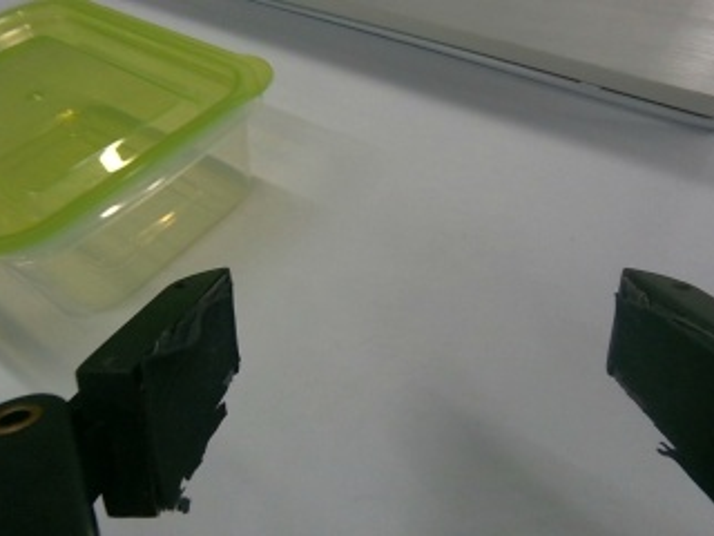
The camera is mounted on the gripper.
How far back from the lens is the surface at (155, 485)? 6.7cm
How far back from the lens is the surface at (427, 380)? 15.1cm
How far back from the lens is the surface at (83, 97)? 20.6cm
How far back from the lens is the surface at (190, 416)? 7.3cm
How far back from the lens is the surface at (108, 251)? 19.7cm
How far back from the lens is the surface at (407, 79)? 25.2cm
